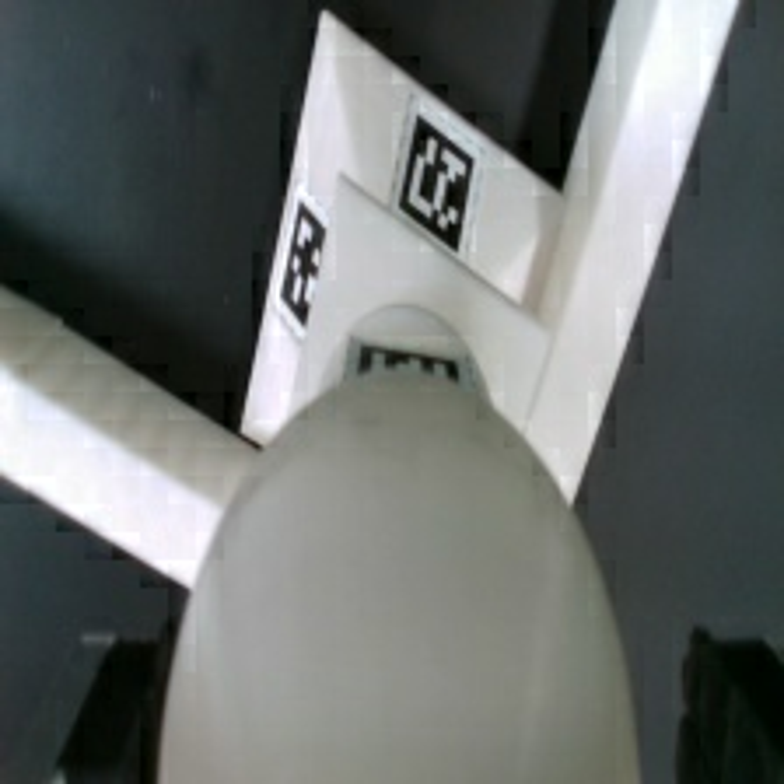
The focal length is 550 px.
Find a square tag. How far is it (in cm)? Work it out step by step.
Pixel: (435, 187)
Edges: (397, 171), (476, 184)
Size in pixels = √((476 - 397)² + (184 - 171)²) = 80 px
True size ≈ 2.5 cm
Distance = focal length · true size / size in pixels = 550 · 2.5 / 80 = 17.2 cm
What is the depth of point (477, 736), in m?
0.061
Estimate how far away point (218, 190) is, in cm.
18.8
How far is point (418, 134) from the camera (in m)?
0.171
